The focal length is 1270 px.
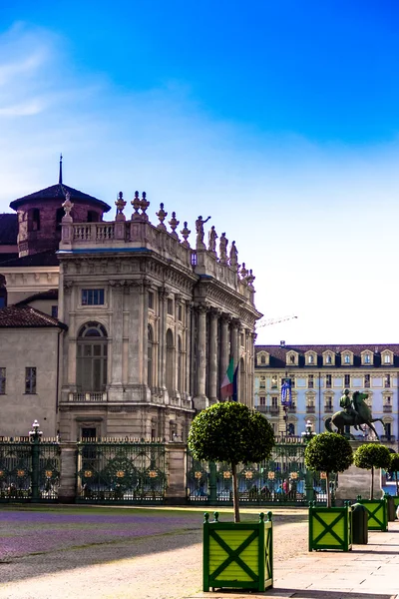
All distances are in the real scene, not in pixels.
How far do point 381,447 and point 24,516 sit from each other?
48.1 feet

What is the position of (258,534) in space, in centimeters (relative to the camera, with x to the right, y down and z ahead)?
(99, 393, 2133)

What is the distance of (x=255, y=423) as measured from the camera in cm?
2766

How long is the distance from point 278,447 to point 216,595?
41.2 meters

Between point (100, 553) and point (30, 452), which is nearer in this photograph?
point (100, 553)

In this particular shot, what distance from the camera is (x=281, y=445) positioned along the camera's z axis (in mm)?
61219

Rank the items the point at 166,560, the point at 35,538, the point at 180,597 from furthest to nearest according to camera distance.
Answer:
the point at 35,538
the point at 166,560
the point at 180,597

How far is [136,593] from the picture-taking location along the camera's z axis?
21.8 meters

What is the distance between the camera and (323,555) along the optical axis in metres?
30.2

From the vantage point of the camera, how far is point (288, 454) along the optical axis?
6200 cm

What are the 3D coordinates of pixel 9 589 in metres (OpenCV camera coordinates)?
(-3.31, 5.05, 22.20)

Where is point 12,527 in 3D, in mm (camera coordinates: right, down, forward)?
(-6094, 7426, 41531)

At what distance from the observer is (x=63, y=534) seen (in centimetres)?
3806

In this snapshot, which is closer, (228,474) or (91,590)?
(91,590)

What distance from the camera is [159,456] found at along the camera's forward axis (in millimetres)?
62844

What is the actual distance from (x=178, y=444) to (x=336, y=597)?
41094 mm

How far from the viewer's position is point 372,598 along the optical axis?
20719mm

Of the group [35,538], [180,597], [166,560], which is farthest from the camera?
[35,538]

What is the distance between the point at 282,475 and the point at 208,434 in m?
35.6

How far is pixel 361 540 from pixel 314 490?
90.7ft

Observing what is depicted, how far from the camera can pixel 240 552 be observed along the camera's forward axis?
21438 mm

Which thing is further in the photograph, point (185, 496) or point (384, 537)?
point (185, 496)

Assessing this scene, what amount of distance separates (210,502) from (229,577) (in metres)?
39.7
